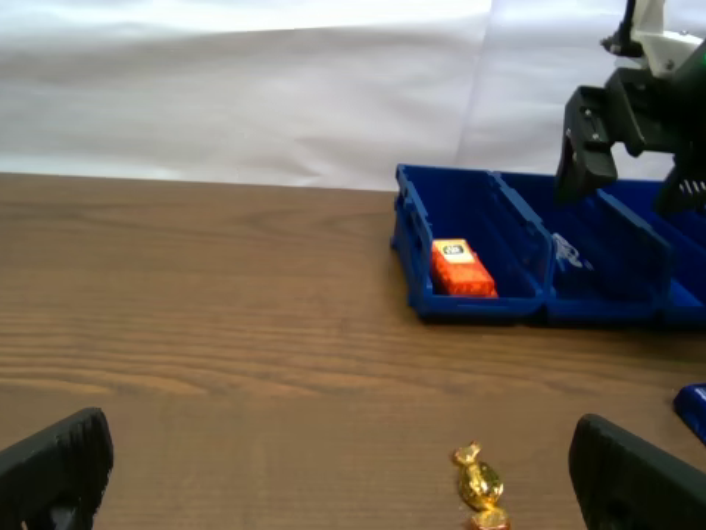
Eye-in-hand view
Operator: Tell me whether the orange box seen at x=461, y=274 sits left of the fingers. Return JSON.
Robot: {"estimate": false}
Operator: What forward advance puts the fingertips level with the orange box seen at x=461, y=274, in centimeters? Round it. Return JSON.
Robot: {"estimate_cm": 27}
